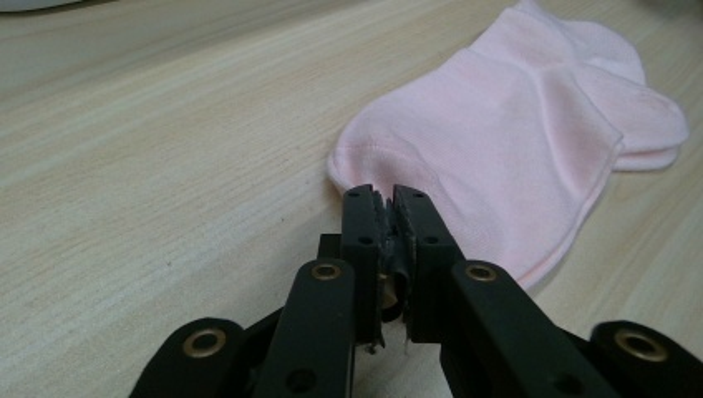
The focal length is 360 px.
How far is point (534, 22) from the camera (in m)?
0.170
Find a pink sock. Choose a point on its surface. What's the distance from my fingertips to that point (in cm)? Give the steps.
Where the fingertips would meet: at (382, 223), depth ≈ 11.4 cm
Pink sock: at (506, 135), depth ≈ 14.6 cm
Ahead = object depth - fingertip depth = 14.6 - 11.4 = 3.2 cm
Right of the fingertips ≈ 5.3 cm
Down from the fingertips ≈ -3.3 cm
Distance = √(ahead² + right² + down²) = √(3.2² + 5.3² + (-3.3)²) = 7.0 cm
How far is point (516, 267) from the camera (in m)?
0.109
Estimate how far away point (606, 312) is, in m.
0.116
